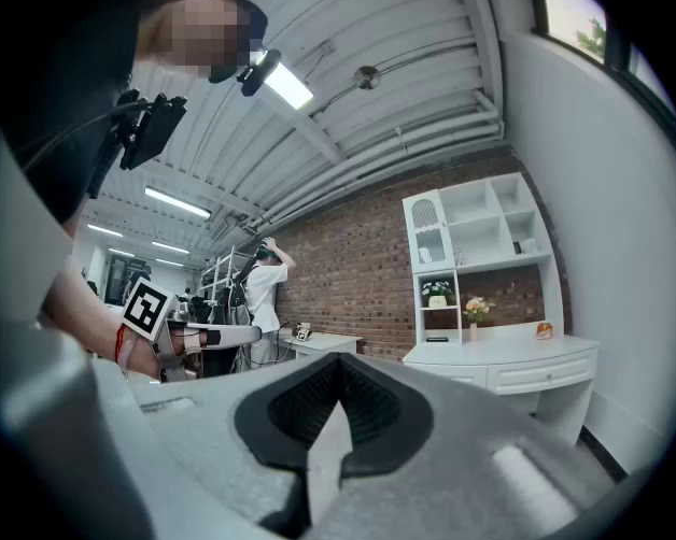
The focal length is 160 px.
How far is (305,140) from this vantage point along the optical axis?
1641mm

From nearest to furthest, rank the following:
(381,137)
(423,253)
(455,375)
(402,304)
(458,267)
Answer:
(455,375), (458,267), (423,253), (402,304), (381,137)

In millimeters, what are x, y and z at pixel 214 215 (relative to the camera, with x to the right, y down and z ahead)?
(-2725, -1198, 2993)

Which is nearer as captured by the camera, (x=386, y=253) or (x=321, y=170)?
(x=386, y=253)

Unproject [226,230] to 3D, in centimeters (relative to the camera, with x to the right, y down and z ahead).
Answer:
(-246.3, -86.6, 313.5)

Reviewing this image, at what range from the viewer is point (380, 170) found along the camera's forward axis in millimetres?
1674

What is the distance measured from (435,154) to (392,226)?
103.3cm

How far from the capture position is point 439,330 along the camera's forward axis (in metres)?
1.091

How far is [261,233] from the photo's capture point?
10.910 ft

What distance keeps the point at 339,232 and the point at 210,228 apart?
11.755ft

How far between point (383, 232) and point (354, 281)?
60.8cm

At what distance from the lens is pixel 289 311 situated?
2262 millimetres

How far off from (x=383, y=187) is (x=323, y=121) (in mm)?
1042

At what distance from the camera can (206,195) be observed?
2.055 m

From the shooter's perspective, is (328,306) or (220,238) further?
(220,238)

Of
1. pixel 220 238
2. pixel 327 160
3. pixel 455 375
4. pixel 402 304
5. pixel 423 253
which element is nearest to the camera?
pixel 455 375

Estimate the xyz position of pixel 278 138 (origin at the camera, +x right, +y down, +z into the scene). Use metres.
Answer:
(-0.727, -1.593, 1.577)

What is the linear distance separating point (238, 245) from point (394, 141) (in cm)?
398.6

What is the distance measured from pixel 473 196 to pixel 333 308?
176.7 centimetres

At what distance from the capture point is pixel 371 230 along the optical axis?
175.0 centimetres

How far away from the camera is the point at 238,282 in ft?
3.966

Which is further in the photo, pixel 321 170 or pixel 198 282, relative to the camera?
pixel 198 282

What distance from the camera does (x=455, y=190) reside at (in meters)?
1.049
